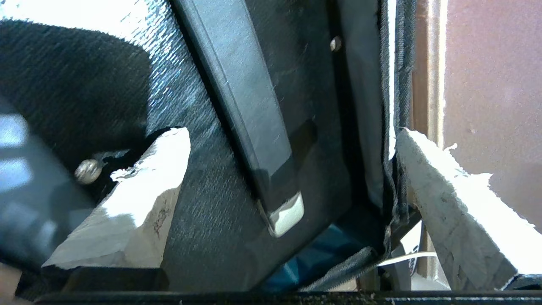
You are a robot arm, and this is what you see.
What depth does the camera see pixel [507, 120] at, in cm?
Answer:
35.0 cm
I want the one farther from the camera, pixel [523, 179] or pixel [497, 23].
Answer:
pixel [523, 179]
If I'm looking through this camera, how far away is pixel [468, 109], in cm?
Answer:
37.9 cm
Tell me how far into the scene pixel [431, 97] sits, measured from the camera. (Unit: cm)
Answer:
40.6 cm
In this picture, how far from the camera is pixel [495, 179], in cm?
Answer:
39.5 cm
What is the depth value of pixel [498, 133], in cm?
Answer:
36.5 cm
